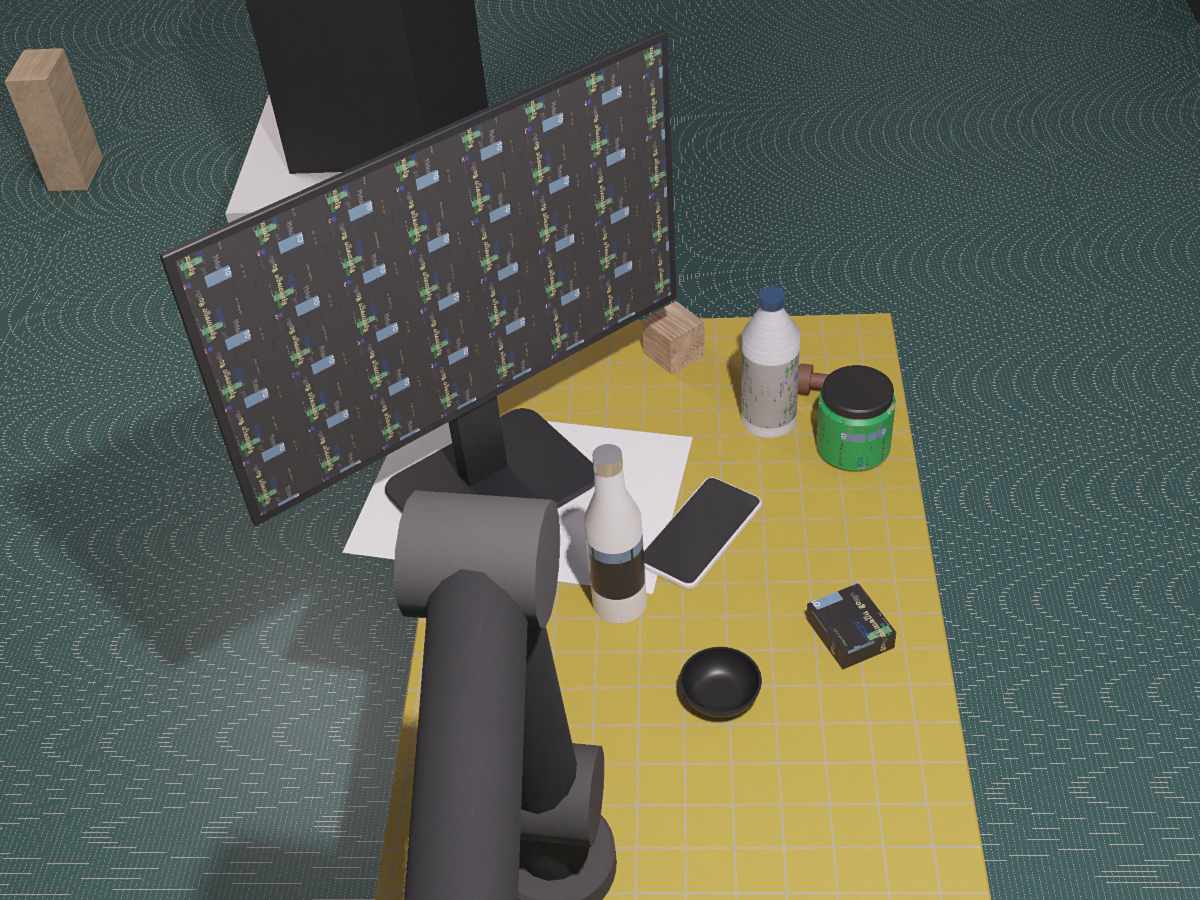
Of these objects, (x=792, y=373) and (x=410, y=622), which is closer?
(x=792, y=373)

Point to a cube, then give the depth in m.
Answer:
(673, 337), 1.824 m

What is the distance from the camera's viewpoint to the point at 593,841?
4.169 ft

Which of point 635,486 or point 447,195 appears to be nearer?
point 447,195

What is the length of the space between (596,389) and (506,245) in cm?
36.0

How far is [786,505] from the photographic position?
1.685 m

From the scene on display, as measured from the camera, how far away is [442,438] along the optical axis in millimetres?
1801

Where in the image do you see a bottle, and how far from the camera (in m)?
(614, 541), 1.482 m

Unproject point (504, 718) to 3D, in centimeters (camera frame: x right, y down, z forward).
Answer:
(-5.9, 16.5, 88.9)

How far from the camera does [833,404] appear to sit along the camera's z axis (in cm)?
166.0

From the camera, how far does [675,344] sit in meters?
1.830

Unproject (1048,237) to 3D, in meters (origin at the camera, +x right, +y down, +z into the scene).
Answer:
(0.946, -0.448, 3.052)

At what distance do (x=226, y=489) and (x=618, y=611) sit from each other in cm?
132.5

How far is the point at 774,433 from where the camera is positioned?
1761mm

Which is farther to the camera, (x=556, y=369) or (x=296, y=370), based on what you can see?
(x=556, y=369)

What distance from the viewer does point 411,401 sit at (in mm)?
1570

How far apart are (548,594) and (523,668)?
0.070 metres

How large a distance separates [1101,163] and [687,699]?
222.7 centimetres

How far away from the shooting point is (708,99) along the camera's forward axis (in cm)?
352.2
